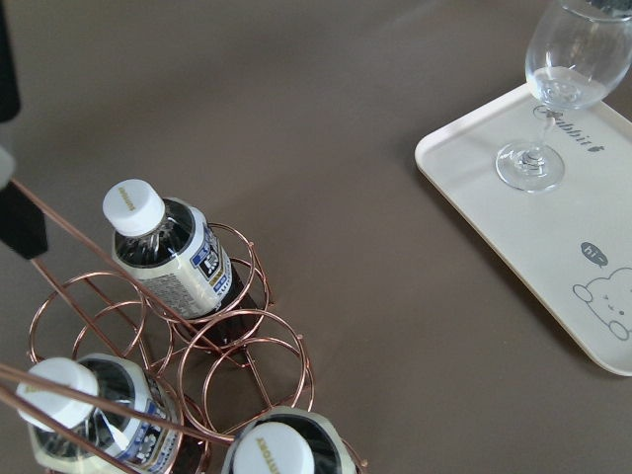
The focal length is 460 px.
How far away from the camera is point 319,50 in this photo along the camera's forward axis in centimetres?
63.2

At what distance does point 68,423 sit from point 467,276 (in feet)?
1.151

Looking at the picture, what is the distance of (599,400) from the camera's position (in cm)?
37.2

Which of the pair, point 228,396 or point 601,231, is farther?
point 601,231

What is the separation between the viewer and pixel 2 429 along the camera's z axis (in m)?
0.415

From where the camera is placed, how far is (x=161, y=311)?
339 mm

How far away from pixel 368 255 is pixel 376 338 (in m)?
0.086

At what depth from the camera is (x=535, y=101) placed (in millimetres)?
540

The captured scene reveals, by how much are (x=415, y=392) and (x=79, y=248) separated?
387mm

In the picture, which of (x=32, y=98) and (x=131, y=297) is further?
(x=32, y=98)

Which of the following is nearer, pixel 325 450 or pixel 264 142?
pixel 325 450

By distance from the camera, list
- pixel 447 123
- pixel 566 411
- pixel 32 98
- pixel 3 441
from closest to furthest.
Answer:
pixel 566 411, pixel 3 441, pixel 447 123, pixel 32 98

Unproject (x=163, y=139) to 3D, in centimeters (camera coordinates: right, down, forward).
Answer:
(-19.5, -12.1, 57.9)

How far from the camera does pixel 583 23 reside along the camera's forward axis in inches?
12.68

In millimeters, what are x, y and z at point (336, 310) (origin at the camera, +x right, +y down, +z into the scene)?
(18, 72, 437)

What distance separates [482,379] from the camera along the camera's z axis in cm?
39.0

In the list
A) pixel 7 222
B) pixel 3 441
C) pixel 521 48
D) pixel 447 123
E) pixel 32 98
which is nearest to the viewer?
pixel 7 222

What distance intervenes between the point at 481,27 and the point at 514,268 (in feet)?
1.212

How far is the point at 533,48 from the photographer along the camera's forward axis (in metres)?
0.375

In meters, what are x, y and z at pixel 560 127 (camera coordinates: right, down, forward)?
(0.275, -0.122, 0.516)

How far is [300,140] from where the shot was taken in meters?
0.552

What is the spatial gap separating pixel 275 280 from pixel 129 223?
22.3cm

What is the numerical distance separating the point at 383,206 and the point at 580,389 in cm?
24.4
